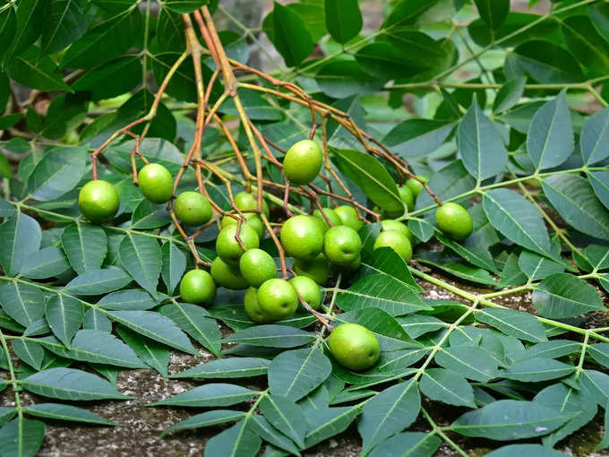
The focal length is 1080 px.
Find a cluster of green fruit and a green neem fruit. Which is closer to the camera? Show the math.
Cluster of green fruit: pixel (294, 237), depth: about 40.5 cm
Green neem fruit: pixel (354, 347), depth: about 36.7 cm
Comparison: 36.7 < 40.5
Answer: green neem fruit
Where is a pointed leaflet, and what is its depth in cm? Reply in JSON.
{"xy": [510, 420], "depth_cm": 34.5}
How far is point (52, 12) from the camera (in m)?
0.449
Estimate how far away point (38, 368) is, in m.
0.374
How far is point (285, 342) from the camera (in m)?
0.383
